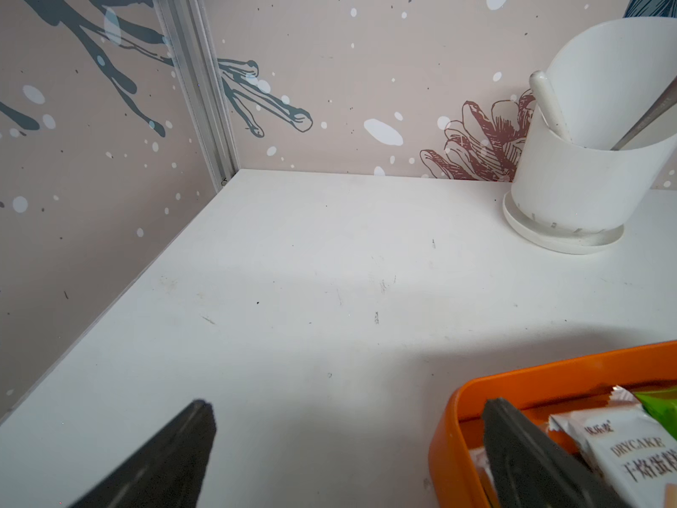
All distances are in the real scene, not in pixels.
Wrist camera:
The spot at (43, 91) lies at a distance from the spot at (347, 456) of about 37.1 centimeters.
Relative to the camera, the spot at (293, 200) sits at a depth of 39.6 centimeters.
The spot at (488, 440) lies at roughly 9.2 centimeters from the camera.
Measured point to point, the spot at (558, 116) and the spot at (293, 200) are 30.1 centimeters apart.
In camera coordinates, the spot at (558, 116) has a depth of 23.0 centimeters.
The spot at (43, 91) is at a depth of 25.8 centimeters.
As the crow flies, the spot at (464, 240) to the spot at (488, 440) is 25.0 centimeters.
